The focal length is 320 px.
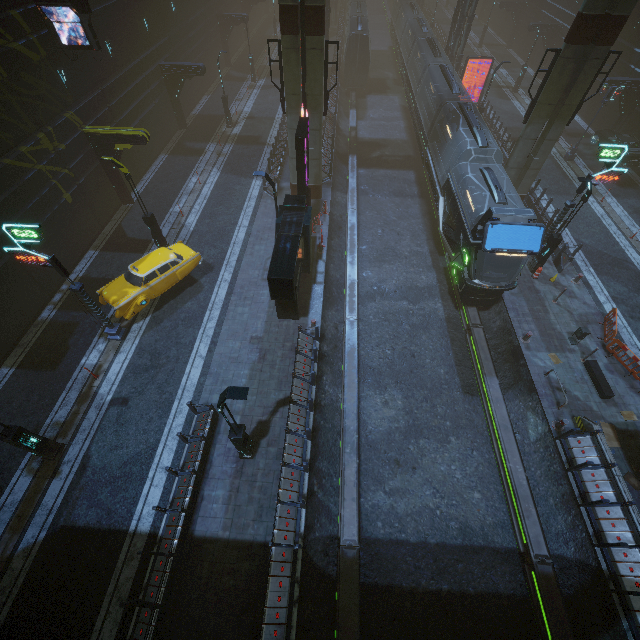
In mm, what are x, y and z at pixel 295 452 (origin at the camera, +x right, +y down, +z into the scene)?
(-940, 5082, 12273)

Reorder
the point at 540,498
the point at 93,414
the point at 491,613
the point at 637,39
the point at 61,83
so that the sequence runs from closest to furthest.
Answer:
the point at 491,613, the point at 540,498, the point at 93,414, the point at 61,83, the point at 637,39

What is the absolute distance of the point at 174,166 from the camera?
2583 cm

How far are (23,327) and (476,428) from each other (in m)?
22.5

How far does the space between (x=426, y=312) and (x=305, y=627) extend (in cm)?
1474

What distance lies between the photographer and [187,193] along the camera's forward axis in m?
23.6

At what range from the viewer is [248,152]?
27.4 metres

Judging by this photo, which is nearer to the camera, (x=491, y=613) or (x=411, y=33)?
(x=491, y=613)

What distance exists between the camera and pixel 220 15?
120ft

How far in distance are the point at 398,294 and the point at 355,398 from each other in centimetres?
767

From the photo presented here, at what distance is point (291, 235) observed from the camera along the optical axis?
49.3 ft

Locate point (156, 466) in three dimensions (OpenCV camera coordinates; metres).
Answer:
(-6.33, 5.67, 12.39)

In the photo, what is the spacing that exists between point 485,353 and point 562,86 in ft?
48.4

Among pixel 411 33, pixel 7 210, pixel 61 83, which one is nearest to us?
pixel 7 210

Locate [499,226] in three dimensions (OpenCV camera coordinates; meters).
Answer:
(8.00, -4.17, 14.27)

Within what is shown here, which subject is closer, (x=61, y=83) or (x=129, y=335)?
(x=129, y=335)

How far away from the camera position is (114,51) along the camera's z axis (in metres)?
21.2

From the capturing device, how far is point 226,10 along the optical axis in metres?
39.7

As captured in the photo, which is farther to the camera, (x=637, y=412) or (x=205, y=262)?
(x=205, y=262)

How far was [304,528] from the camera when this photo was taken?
37.2 ft

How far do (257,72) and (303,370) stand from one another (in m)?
40.7

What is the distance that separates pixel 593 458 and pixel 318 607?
1138 centimetres

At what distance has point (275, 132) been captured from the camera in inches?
1169
